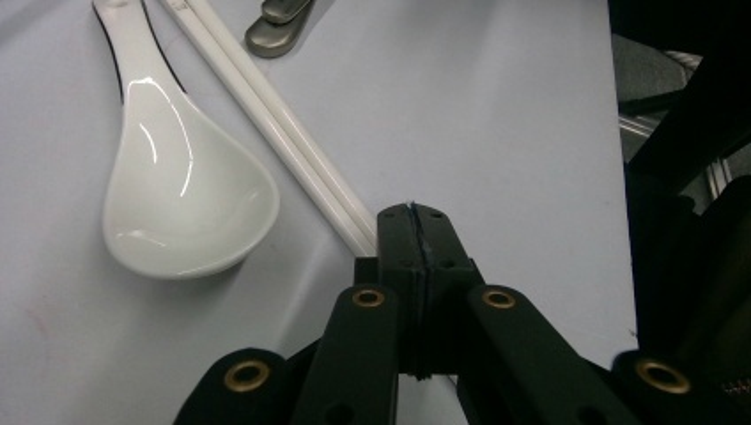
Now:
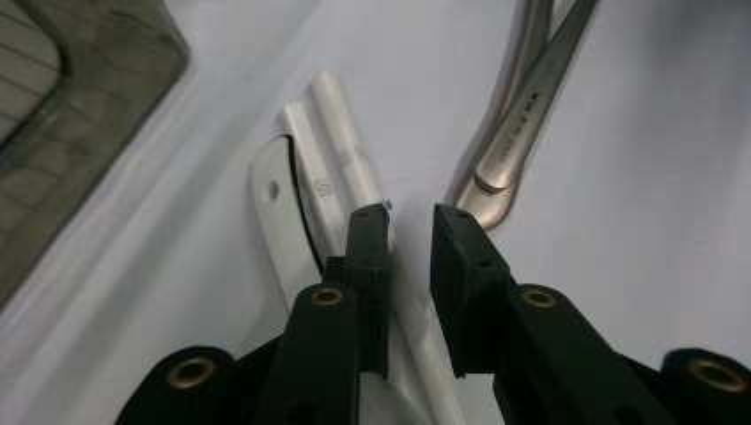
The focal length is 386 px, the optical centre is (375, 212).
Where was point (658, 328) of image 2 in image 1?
[413, 120]
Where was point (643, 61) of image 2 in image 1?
out of view
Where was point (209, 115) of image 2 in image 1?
out of view
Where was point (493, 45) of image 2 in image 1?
out of view
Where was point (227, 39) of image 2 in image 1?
out of view
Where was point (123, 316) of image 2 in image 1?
out of view
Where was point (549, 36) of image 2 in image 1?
out of view
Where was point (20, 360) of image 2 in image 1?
out of view
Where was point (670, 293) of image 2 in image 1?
[423, 100]
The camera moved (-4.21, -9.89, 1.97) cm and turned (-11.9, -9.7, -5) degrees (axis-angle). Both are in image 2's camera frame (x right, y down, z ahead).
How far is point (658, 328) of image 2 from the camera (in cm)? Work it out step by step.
Same point in image 1: (413, 120)
Lens distortion: small
Without the rotation = (413, 120) rotated by (11.9, 9.7, 5) degrees = (499, 32)
Parallax in y = 32 - 328 = -296 px
Pixels from centre = 32 - 212 = -180 px
Depth = (focal length * move down - pixels from centre * move ahead) / parallax = (386 * (-9.89) - (-180) * 1.97) / (-296) = (-3817.54 - (-354.6)) / (-296) = -3462.94 / (-296) = 11.7 cm
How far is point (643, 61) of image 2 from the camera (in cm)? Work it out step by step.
Same point in image 1: out of view, so can't triangulate
Depth by eye: about 14.4 cm
